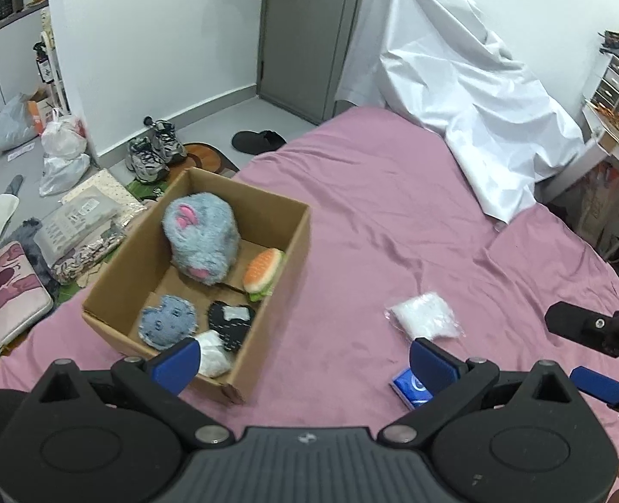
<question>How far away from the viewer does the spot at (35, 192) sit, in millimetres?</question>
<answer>970</answer>
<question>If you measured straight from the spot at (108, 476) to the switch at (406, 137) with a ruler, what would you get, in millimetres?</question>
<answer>not in the image</answer>
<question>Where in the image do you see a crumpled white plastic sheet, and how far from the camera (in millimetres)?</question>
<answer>(460, 102), 635 mm</answer>
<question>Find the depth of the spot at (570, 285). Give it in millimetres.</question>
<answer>403</answer>
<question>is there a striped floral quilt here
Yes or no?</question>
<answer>no</answer>
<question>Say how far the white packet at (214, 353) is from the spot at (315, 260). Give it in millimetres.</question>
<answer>171</answer>
